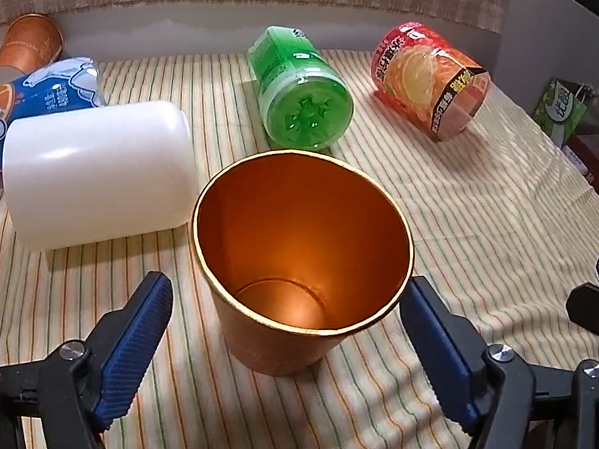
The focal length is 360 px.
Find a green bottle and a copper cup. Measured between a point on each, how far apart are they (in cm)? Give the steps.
Green bottle: at (305, 102), depth ~ 23.7 cm
Copper cup: at (302, 247), depth ~ 15.4 cm
Offset in the image plane ~ 8.3 cm
Depth offset = 23.7 - 15.4 = 8.3 cm
Total distance = sqrt(offset in the image plane**2 + depth offset**2) = sqrt(8.3**2 + 8.3**2) = 11.7 cm
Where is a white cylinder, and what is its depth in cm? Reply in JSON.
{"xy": [85, 176], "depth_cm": 14.4}
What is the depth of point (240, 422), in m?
0.132
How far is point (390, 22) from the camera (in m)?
0.417
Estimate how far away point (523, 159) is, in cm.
31.5
